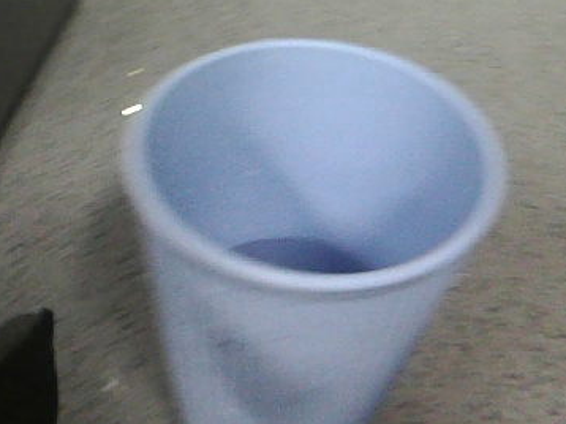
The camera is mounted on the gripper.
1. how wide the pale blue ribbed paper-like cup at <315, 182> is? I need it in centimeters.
To fit around the pale blue ribbed paper-like cup at <315, 182>, the fingers should spread 7.5 cm.
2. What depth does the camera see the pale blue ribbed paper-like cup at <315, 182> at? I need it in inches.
From where the picture was taken, the pale blue ribbed paper-like cup at <315, 182> is about 8.8 in away.
